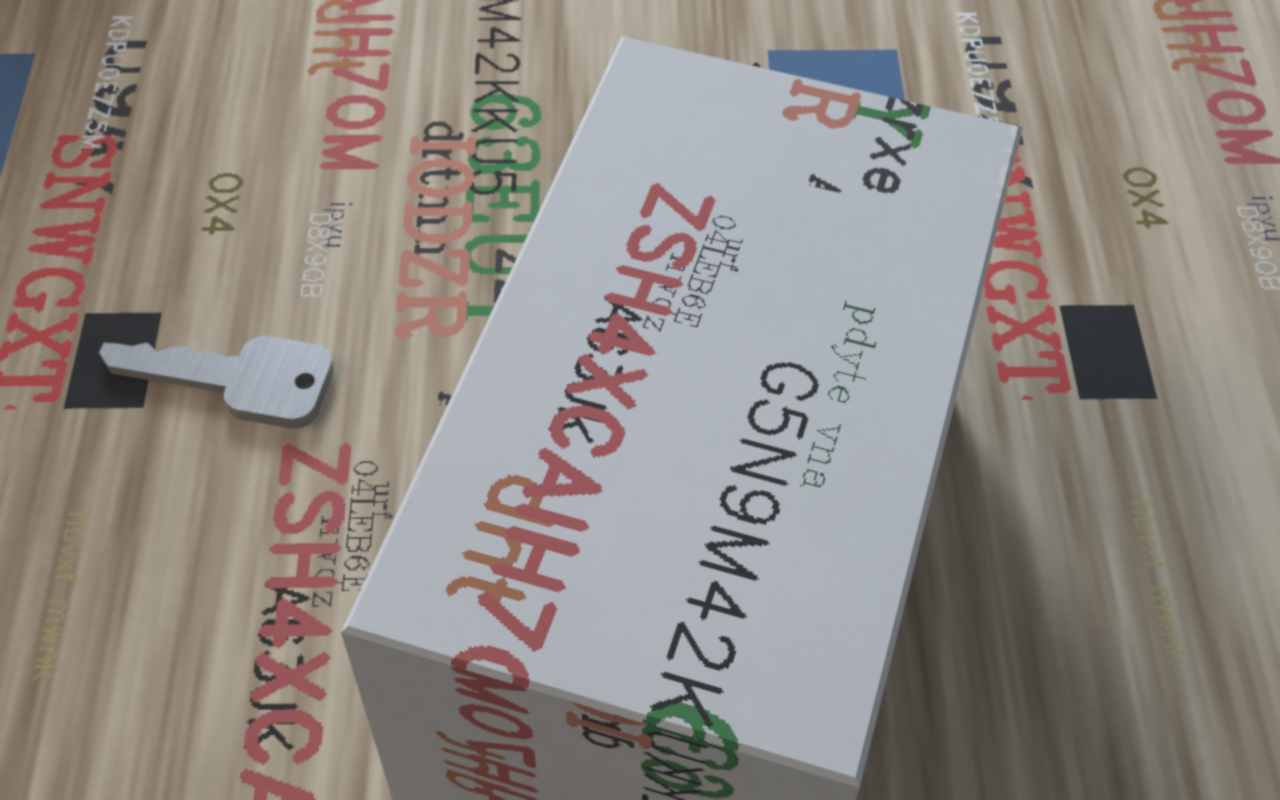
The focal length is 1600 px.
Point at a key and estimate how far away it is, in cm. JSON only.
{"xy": [241, 378], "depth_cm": 31.1}
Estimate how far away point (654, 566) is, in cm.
20.9
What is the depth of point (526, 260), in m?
0.24
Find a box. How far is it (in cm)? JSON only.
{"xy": [688, 450], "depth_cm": 21.9}
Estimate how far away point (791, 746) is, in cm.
19.5
